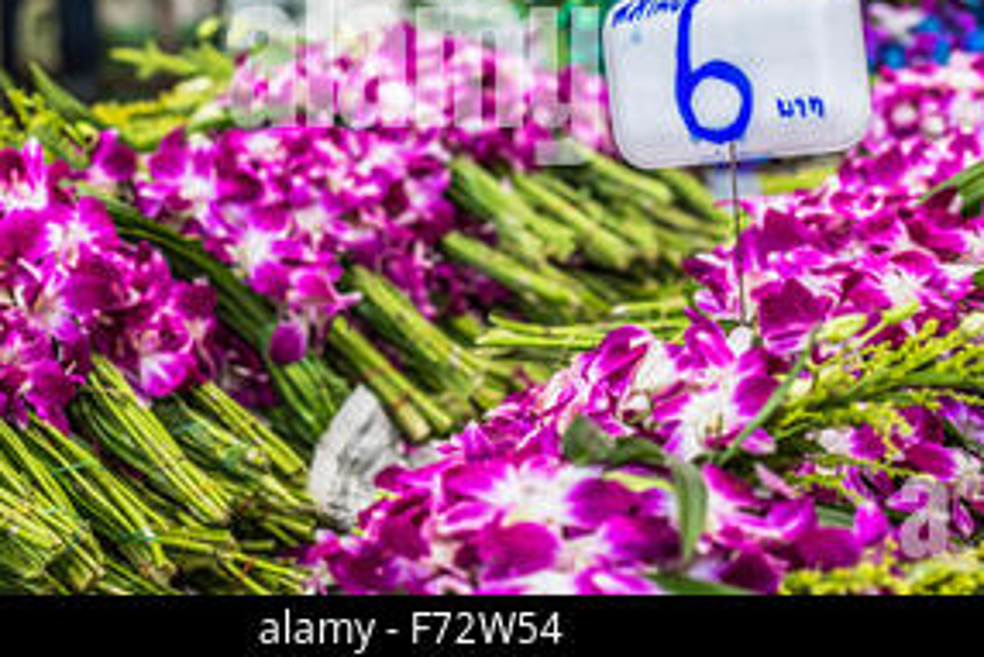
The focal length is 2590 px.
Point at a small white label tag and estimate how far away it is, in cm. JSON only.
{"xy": [738, 70], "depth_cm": 126.1}
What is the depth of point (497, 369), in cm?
153.8
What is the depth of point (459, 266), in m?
1.616
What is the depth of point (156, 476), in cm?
133.6
